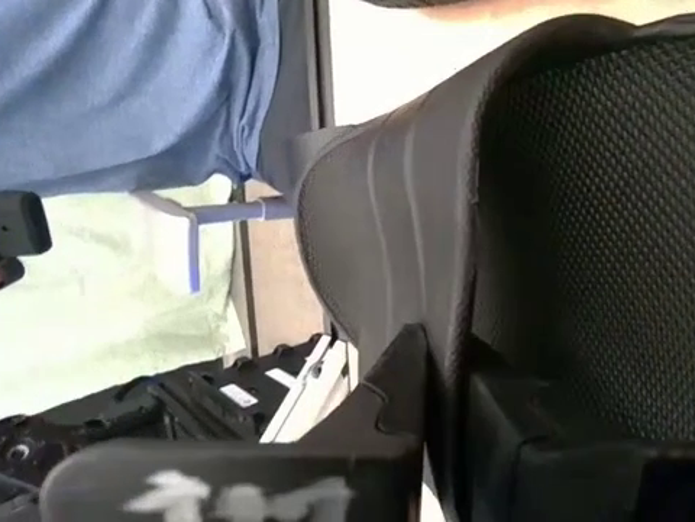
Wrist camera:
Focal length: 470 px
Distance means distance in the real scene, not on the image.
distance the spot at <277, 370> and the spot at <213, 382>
about 5 cm
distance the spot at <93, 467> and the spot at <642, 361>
about 13 cm
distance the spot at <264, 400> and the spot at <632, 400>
about 30 cm
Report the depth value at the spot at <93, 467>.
about 4 cm
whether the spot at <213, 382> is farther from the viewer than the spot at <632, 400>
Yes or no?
yes
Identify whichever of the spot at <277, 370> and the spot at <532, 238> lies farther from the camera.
the spot at <277, 370>
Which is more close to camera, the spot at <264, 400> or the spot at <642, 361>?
the spot at <642, 361>
